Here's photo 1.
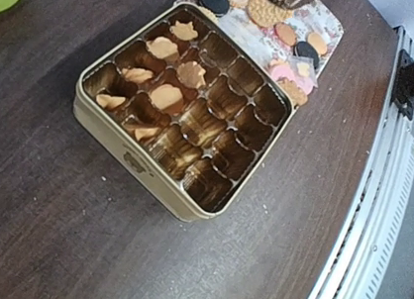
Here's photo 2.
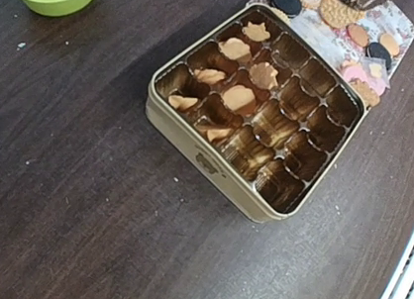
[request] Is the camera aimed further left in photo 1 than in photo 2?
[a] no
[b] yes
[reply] [a] no
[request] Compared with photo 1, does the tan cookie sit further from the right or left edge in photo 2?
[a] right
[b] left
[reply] [b] left
